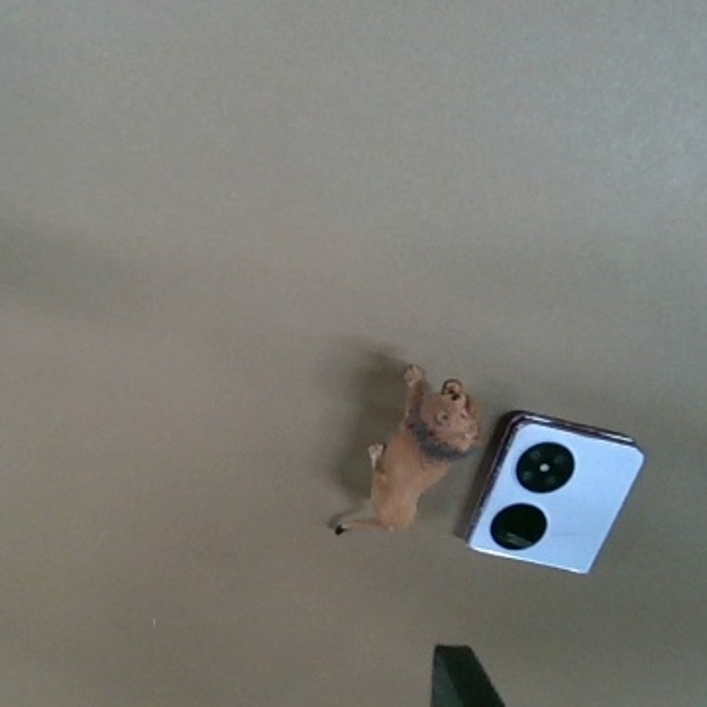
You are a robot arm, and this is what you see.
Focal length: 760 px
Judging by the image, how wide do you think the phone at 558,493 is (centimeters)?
around 8 cm
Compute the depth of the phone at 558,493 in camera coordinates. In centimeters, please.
around 42 cm
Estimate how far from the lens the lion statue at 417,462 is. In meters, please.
around 0.38 m
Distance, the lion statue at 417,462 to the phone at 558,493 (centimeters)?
around 10 cm
